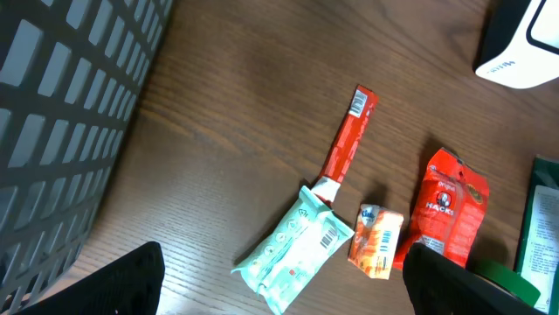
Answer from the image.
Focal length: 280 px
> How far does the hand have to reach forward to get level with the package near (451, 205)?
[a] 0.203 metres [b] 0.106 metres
[a]
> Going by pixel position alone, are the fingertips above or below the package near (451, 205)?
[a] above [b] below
[b]
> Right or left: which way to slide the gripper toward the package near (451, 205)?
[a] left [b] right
[b]
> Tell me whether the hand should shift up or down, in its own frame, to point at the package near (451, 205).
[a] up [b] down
[b]
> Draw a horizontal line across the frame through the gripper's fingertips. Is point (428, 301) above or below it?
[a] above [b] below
[b]
